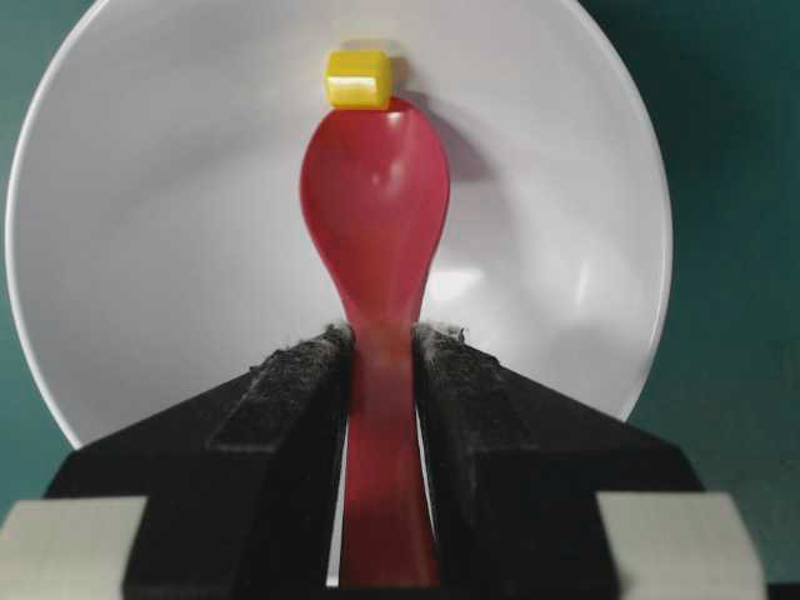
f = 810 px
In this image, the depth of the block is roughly 19.8 centimeters.
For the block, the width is 1.7 centimeters.
